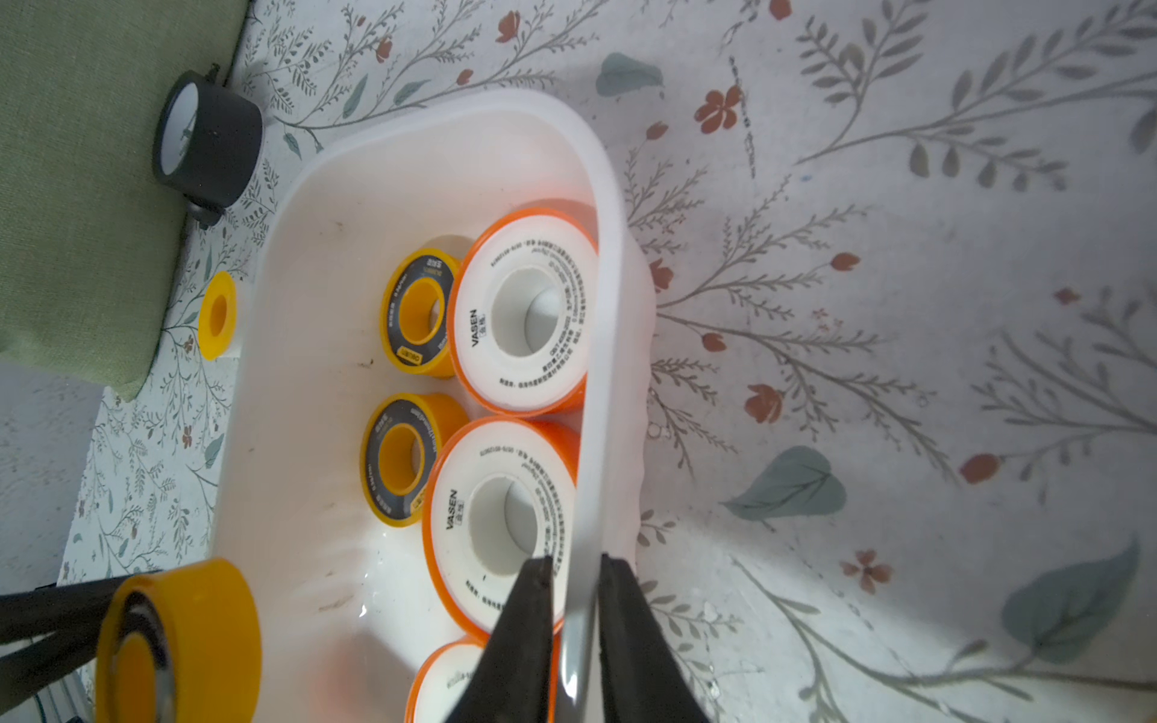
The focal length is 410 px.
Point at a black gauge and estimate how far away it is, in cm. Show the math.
Position in the image: (206, 144)
Edge pixels: (177, 190), (236, 94)
Apparent size = sqrt((236 - 177)^2 + (190 - 94)^2) = 113 px
Actual size ≈ 8.4 cm
Distance from the camera = focal length * actual size / apparent size = 410 * 8.4 / 113 = 30.5 cm
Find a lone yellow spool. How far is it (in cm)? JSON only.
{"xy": [216, 316], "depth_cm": 28.4}
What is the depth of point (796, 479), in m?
0.124
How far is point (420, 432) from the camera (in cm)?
17.6
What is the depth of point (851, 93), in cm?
13.0
